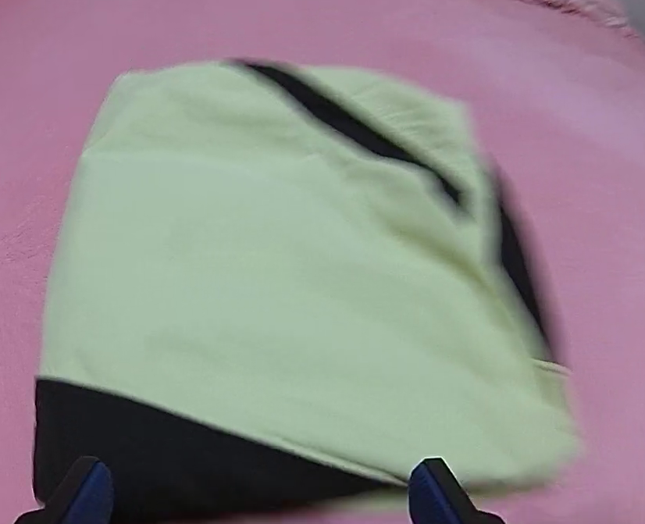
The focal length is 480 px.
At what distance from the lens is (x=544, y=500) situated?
8.11 inches

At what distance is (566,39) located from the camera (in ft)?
2.722

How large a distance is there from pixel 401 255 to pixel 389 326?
3.9 cm

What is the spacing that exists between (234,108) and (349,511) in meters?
0.218

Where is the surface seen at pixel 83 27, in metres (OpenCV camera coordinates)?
(-0.289, -0.317, 0.513)

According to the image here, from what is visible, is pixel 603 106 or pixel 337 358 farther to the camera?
pixel 603 106

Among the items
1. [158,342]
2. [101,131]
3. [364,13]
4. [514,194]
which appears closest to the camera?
[158,342]

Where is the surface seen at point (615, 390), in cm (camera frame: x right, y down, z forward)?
(19.3, 7.2, 26.1)

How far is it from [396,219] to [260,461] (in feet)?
0.432

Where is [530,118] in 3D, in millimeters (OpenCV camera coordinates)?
(237, -168, 494)

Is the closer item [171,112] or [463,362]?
[463,362]

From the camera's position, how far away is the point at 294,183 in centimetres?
23.5

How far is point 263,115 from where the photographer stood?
0.262 metres

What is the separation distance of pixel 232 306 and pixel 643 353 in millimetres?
291

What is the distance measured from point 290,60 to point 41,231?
31.8 centimetres

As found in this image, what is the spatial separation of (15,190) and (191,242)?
0.193 m

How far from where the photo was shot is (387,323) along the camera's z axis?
0.202 meters

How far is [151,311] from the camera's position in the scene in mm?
182

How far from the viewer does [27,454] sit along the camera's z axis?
0.178 metres

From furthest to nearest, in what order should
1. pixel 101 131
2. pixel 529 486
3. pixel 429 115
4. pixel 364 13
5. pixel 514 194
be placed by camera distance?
pixel 364 13, pixel 514 194, pixel 429 115, pixel 101 131, pixel 529 486

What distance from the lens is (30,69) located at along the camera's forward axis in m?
0.429

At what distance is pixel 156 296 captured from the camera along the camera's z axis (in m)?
0.186

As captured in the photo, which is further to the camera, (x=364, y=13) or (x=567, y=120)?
(x=364, y=13)
